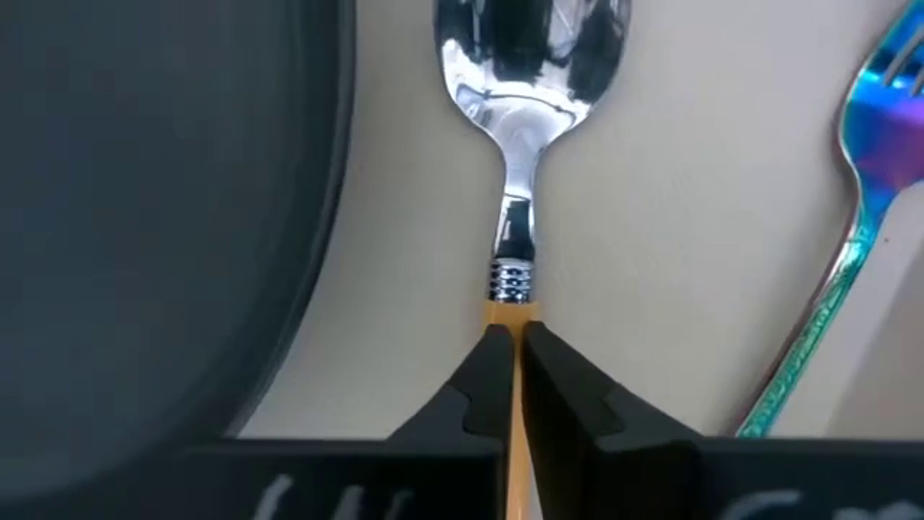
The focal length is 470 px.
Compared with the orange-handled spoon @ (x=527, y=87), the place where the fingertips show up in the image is lower.
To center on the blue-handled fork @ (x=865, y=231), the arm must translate right.
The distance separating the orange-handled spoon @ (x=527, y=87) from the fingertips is 60mm.
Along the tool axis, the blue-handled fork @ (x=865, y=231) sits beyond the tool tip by 8mm.
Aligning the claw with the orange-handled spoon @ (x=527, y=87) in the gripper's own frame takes 5mm right and 56mm up.
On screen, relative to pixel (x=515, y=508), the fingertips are higher.
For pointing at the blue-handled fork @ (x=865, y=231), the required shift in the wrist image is up.
